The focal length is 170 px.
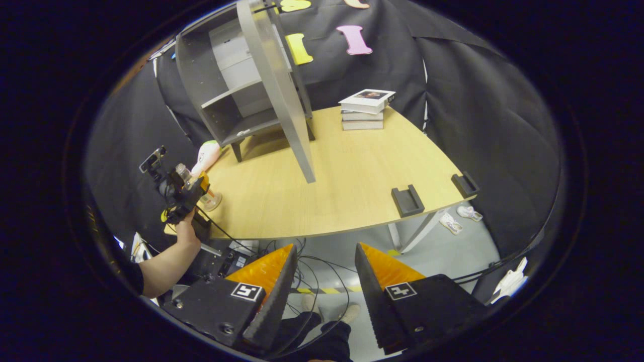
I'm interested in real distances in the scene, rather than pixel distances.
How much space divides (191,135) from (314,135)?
1.012m

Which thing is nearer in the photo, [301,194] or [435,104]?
[301,194]

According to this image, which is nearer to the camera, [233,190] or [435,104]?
[233,190]

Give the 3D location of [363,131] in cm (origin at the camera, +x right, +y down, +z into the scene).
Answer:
(14.4, -21.8, 53.8)

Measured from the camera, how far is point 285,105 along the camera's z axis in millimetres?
151

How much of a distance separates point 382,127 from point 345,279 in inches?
35.01

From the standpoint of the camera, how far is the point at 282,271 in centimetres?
9.4

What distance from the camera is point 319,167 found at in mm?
458

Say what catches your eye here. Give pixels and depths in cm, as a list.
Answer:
- door (279, 91): 13.5 cm

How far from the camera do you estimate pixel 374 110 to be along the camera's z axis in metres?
0.464

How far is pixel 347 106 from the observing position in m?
0.518

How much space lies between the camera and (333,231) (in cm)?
31.3

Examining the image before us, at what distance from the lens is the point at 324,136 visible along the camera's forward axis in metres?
0.572

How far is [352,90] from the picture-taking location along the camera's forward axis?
746 mm

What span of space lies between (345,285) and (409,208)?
758 millimetres

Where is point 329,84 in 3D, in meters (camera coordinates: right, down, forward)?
(0.032, -0.617, 0.716)

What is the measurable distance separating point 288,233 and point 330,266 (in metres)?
0.685
